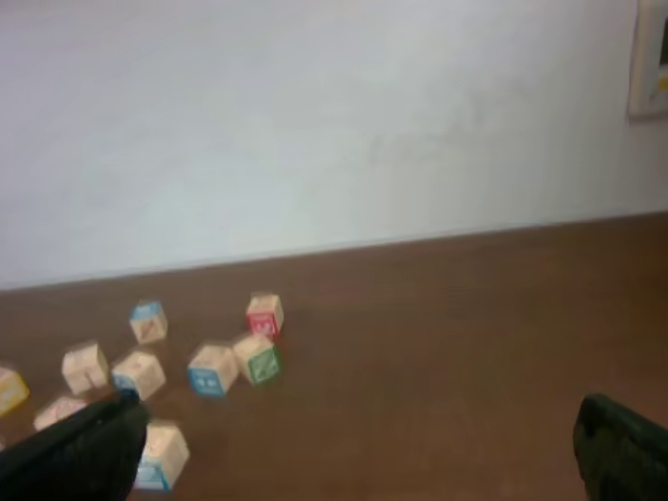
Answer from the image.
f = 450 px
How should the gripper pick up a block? Grip gently on opposite sides
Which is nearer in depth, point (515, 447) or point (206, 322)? point (515, 447)
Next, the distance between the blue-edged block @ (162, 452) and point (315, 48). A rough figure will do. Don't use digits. forty-five centimetres
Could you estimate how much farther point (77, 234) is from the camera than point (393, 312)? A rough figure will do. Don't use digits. seventeen centimetres
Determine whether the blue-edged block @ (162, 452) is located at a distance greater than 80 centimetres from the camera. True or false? false
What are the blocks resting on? A flat, dark surface
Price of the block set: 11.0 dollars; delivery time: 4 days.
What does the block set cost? The block set costs 11.0 dollars.
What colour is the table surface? The table surface is brown.
